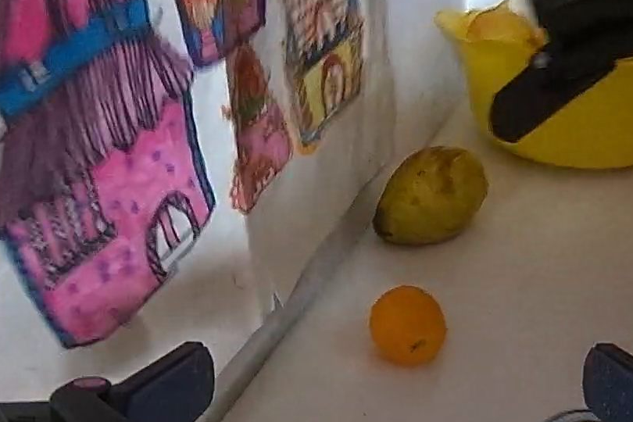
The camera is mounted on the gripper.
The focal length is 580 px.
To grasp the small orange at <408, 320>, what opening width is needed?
Best guess: 32 millimeters.
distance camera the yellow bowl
It's about 365 millimeters away.
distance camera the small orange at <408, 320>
239 millimeters, roughly.
